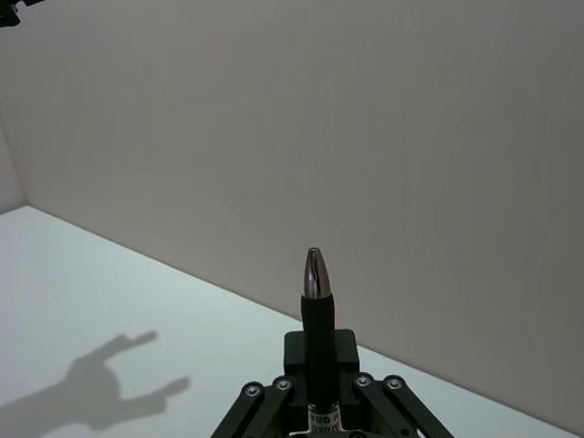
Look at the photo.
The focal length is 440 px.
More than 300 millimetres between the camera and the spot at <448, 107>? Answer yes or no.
Yes
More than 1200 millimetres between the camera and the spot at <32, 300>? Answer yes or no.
No
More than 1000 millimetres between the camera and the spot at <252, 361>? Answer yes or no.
No
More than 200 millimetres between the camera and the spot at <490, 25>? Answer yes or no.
Yes
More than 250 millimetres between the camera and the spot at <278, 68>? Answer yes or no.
Yes
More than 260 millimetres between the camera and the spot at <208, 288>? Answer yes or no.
Yes
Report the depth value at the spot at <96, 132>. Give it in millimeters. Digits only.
669
